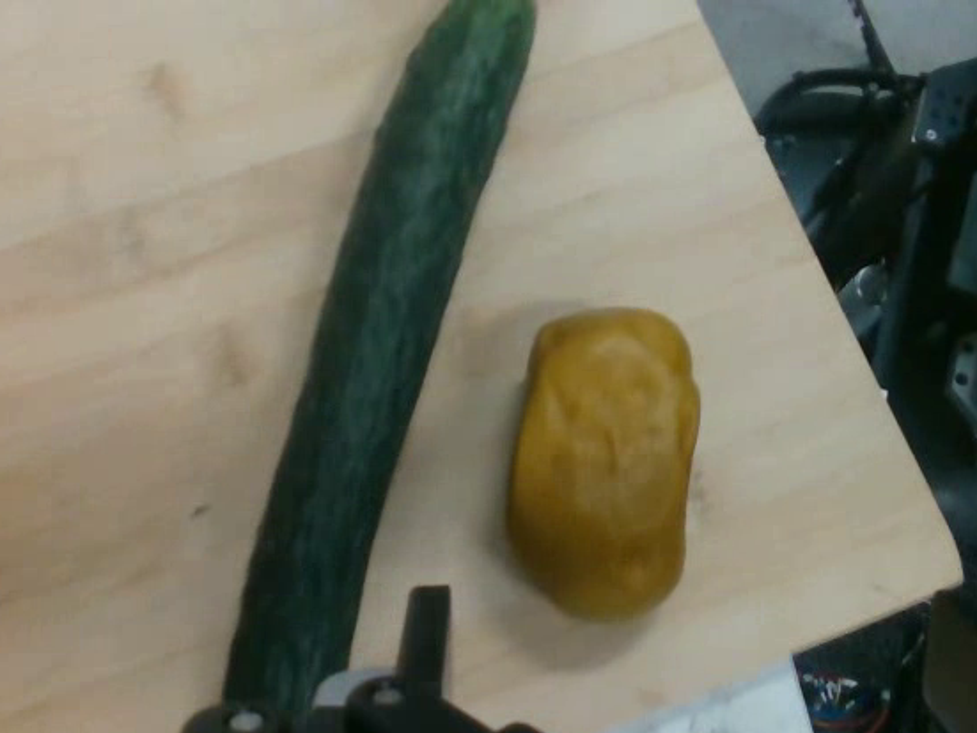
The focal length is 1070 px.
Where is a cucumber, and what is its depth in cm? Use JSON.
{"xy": [382, 355], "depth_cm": 31.8}
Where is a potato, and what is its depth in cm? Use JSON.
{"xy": [605, 458], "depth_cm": 29.7}
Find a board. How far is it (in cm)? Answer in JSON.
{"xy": [80, 355], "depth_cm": 34.8}
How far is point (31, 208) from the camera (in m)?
0.359
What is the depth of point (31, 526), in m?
0.333
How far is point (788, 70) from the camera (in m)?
0.840
